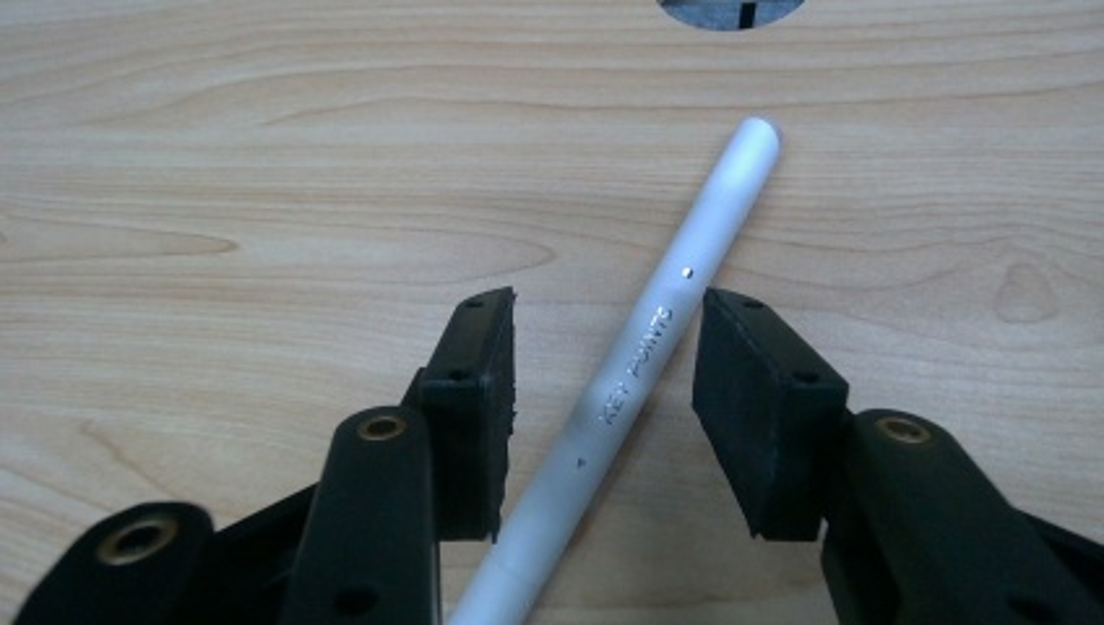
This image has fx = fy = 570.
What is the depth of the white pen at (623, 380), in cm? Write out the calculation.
True size ~ 1.2 cm
Edge pixels: (601, 368), (648, 395)
Apparent size = sqrt((648 - 601)**2 + (395 - 368)**2) = 54 px
Distance = focal length * true size / apparent size = 570 * 1.2 / 54 = 12.7 cm
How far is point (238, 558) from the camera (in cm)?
6.2
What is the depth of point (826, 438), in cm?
7.3
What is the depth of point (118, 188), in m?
0.189
